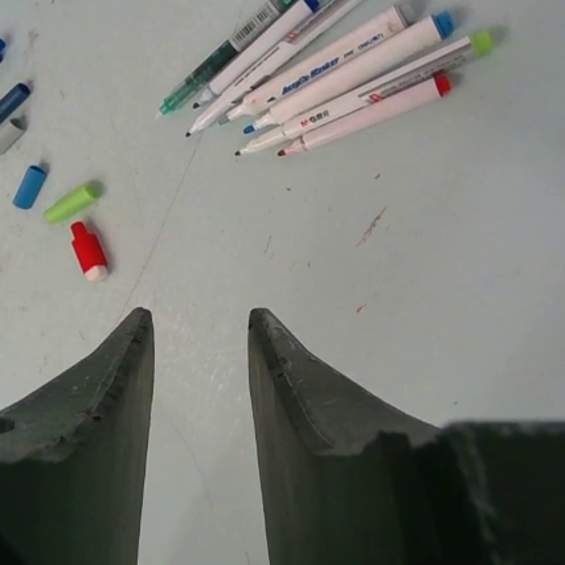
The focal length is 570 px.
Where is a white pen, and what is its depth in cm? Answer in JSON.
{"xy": [425, 93], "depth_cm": 26.0}
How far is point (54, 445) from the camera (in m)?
0.067
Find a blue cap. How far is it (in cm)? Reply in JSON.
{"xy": [35, 172], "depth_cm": 39.1}
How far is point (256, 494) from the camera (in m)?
0.305
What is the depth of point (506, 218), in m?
0.247
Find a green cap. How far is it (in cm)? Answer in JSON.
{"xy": [483, 43], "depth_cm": 24.8}
